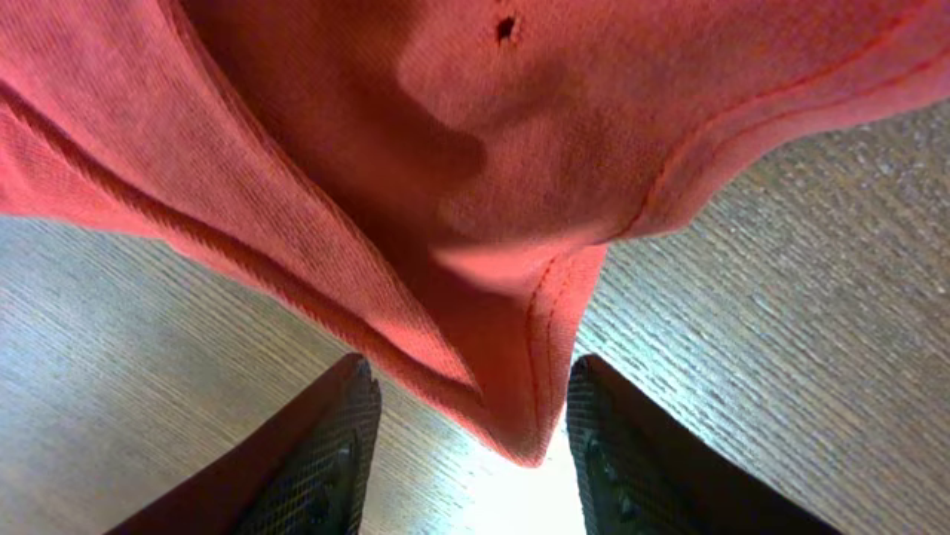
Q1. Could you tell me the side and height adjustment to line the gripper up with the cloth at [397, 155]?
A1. Left 13 millimeters and up 53 millimeters

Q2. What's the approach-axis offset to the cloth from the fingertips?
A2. Approximately 16 millimeters

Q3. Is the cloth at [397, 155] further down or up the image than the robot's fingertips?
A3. Up

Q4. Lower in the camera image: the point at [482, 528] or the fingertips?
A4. The point at [482, 528]

